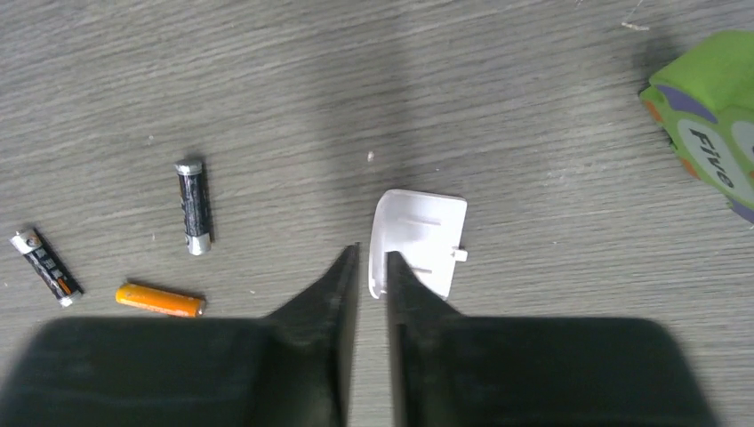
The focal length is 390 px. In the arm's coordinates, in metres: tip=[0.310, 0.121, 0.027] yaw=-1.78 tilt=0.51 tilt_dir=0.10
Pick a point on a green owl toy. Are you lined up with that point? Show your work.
Green owl toy: at (697, 97)
Spot straight below the gripper: (378, 239)
Offset right in the image ≈ 0.087 m
Offset up in the image ≈ 0.064 m
Image right, in the arm's axes = (cos(yaw), sin(yaw)) = (cos(-1.78), sin(-1.78)) = (-0.208, -0.978)
Image up, in the arm's axes = (-sin(yaw), cos(yaw)) = (0.978, -0.208)
Move = offset right · image right + offset up · image up = 0.087 · (-0.208, -0.978) + 0.064 · (0.978, -0.208) = (0.044, -0.098) m
Goal = tip + move = (0.310, 0.121) + (0.044, -0.098) = (0.354, 0.023) m
Distance to move = √(0.044² + (-0.098)²) = 0.107 m
Lined up (within 0.02 m)? 0.107 ≥ 0.02, so no
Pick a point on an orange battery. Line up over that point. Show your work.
Orange battery: at (134, 295)
Spot straight below the gripper: (378, 239)
Offset right in the image ≈ -0.121 m
Offset up in the image ≈ -0.038 m
Image right, in the arm's axes = (cos(yaw), sin(yaw)) = (cos(-1.78), sin(-1.78)) = (-0.208, -0.978)
Image up, in the arm's axes = (-sin(yaw), cos(yaw)) = (0.978, -0.208)
Move = offset right · image right + offset up · image up = -0.121 · (-0.208, -0.978) + (-0.038) · (0.978, -0.208) = (-0.012, 0.126) m
Goal = tip + move = (0.310, 0.121) + (-0.012, 0.126) = (0.298, 0.247) m
Distance to move = √((-0.012)² + 0.126²) = 0.127 m
Lined up already (within 0.02 m)? 0.127 ≥ 0.02, so no
